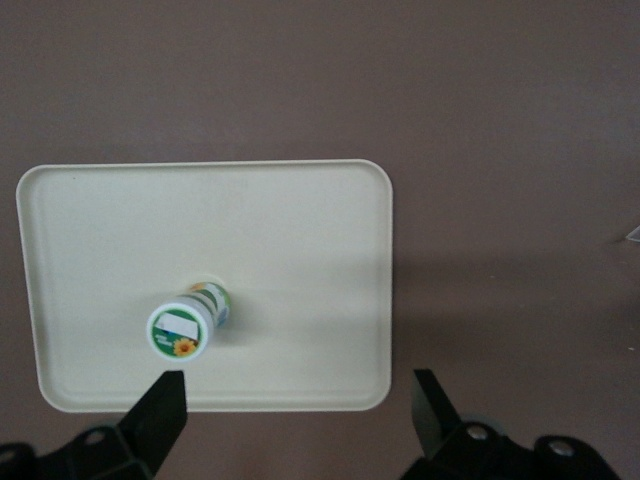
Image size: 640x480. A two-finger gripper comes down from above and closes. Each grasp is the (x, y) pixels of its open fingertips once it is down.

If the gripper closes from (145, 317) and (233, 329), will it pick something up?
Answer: Yes

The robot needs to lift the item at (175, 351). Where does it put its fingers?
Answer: [[160, 292], [219, 349]]

